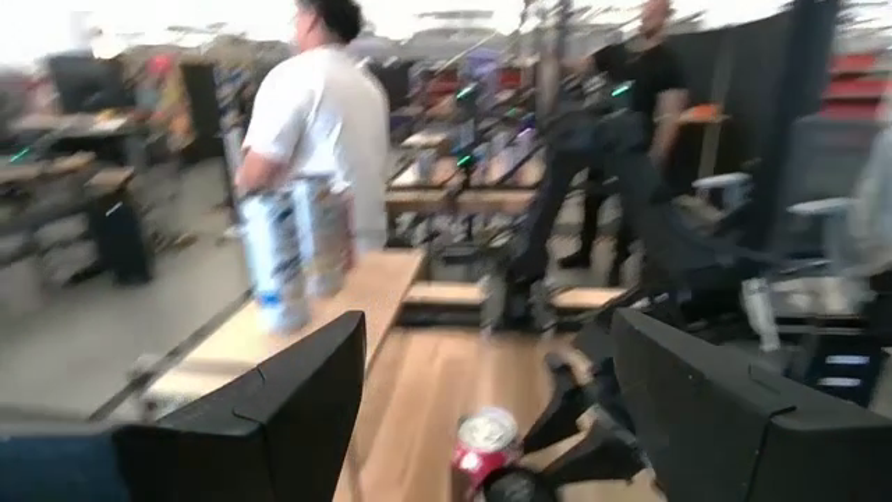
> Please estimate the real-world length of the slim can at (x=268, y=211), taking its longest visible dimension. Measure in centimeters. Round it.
16 centimeters.
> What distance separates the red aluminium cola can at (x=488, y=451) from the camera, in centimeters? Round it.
38 centimeters.
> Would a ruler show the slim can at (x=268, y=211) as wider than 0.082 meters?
Nope.
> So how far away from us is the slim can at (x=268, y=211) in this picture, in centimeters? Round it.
47 centimeters.
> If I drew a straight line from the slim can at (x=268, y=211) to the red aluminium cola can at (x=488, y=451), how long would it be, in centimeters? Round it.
32 centimeters.
